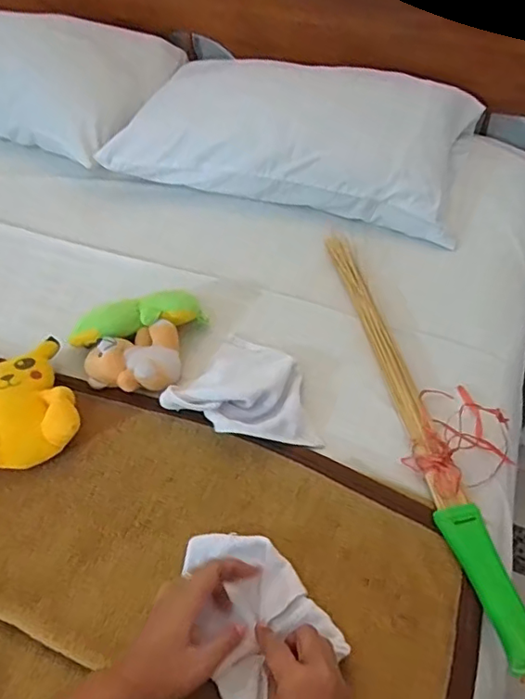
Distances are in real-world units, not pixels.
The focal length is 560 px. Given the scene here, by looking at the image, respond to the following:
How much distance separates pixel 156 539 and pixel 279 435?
178mm

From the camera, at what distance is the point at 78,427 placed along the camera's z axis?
0.648 m

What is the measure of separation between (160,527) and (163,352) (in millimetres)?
236

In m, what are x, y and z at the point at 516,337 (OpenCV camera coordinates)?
(0.370, -0.017, 0.811)

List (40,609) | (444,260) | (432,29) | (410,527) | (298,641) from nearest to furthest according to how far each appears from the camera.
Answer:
(298,641) < (40,609) < (410,527) < (444,260) < (432,29)

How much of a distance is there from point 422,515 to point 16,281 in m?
0.732

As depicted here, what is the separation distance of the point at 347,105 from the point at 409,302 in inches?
13.18

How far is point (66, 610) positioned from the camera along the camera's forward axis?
53.2 centimetres

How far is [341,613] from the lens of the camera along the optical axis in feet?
1.759

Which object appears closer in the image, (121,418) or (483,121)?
(121,418)

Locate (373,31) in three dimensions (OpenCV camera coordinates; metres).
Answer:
(0.240, -0.689, 1.207)

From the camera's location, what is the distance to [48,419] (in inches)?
25.16

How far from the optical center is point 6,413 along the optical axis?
65.3 cm

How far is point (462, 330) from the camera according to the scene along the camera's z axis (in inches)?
31.99

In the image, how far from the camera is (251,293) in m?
0.848

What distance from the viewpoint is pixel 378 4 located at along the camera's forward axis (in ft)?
3.840

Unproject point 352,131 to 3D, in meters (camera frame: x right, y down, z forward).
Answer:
(0.144, -0.351, 0.895)

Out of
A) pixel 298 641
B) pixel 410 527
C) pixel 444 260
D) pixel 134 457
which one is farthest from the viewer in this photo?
pixel 444 260

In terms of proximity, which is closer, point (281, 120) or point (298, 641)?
point (298, 641)

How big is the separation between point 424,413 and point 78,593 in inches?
16.84

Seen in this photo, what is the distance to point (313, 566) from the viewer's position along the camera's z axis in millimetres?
562

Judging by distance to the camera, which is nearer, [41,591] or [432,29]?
[41,591]

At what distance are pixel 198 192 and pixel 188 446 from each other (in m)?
0.534
